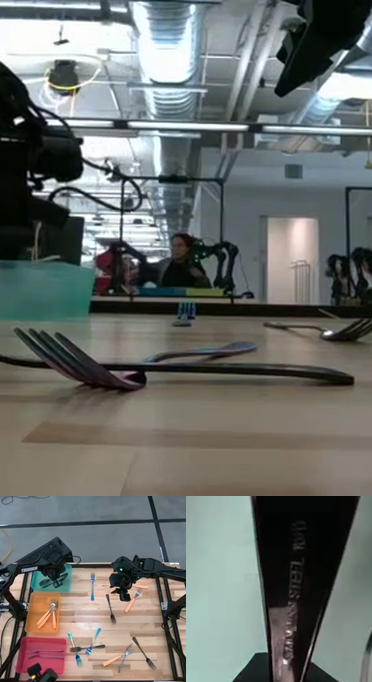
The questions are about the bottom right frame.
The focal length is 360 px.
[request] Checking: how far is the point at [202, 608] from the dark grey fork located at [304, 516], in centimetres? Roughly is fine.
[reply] around 9 centimetres
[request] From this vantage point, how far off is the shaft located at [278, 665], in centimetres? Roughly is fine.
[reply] around 7 centimetres
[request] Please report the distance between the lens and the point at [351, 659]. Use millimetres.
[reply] around 140 millimetres
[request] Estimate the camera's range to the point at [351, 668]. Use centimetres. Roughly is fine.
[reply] around 14 centimetres
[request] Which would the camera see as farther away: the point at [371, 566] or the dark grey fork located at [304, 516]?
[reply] the point at [371, 566]
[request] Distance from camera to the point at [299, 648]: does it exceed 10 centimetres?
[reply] no
